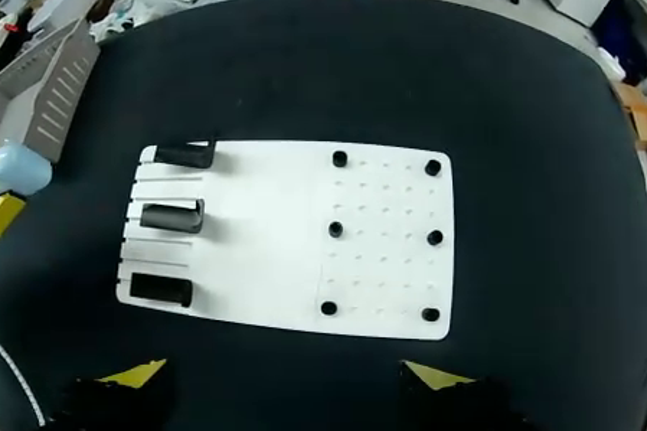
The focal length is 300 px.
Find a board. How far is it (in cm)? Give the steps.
Pixel: (265, 247)
Endpoints: (281, 327), (294, 142)
Size in the image = sqrt((294 - 281)^2 + (327 - 142)^2) = 185 px
Real size ≈ 15.7 cm
Depth = focal length * real size / size in the image = 300 * 15.7 / 185 = 25.5 cm
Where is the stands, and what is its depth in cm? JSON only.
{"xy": [170, 216], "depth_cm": 23.3}
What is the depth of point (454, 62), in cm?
25.3
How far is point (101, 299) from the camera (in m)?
0.27
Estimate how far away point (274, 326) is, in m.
0.23
